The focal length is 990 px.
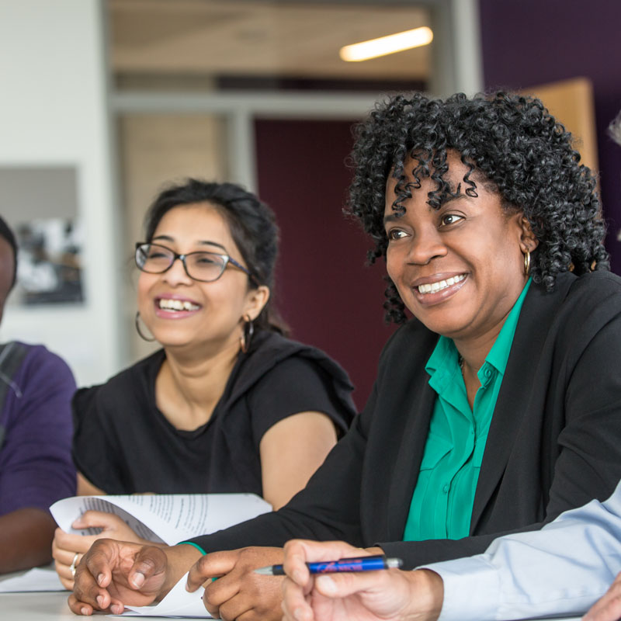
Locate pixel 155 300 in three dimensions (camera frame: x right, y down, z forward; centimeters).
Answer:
(-38, -2, 240)

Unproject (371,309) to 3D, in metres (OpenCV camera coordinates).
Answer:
(0.37, -0.01, 6.00)

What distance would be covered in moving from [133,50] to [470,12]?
1948 mm

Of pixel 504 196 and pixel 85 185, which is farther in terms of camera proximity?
pixel 85 185

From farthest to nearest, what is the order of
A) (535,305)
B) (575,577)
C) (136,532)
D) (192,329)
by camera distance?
(192,329), (136,532), (535,305), (575,577)

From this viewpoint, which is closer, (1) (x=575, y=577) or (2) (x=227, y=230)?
(1) (x=575, y=577)

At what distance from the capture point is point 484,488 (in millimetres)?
1453

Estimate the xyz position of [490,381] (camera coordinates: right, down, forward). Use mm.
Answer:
(298, 117, 1635)

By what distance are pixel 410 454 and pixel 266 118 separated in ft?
13.5

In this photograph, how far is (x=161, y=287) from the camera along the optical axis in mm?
2385

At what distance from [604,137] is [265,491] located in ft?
11.1

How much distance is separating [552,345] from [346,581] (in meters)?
0.54

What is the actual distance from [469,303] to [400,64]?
446 centimetres

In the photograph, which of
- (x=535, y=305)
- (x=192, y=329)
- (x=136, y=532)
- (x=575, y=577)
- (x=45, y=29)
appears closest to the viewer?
(x=575, y=577)

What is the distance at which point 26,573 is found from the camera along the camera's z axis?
199cm

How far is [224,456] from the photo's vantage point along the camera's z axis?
2.25m

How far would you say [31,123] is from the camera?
4.84 metres

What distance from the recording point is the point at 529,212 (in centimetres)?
160

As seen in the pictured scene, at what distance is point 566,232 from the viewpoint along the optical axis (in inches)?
63.2

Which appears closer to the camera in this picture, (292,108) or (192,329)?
(192,329)

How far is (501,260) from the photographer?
1.60 metres

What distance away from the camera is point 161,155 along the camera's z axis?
17.4ft

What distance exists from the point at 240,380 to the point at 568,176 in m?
0.96
